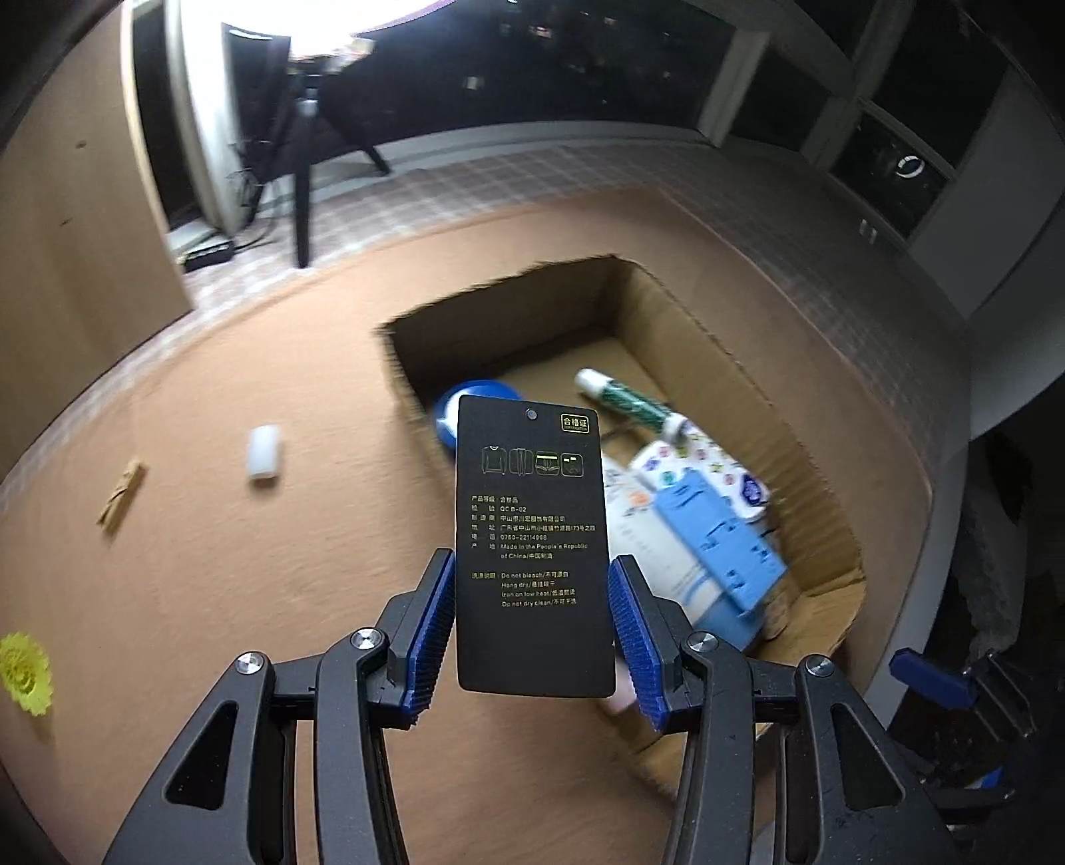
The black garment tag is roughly 0.047 metres across.
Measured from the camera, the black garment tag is 0.119 metres away.
